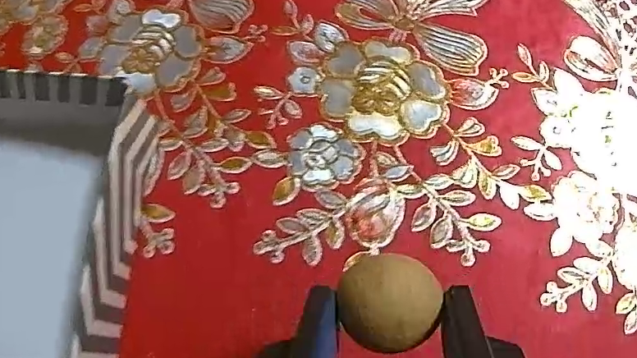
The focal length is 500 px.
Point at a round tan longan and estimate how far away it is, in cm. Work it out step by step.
Position in the image: (390, 303)
Opposite edges: (337, 303), (442, 303)
Apparent size = 442 - 337 = 105 px
Physical size ≈ 2.4 cm
Depth = focal length · physical size / apparent size = 500 · 2.4 / 105 = 11.4 cm
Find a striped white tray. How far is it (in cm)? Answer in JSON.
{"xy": [99, 275], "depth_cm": 14.0}
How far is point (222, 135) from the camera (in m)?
0.193
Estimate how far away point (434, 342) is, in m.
0.171
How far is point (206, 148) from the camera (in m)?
0.190
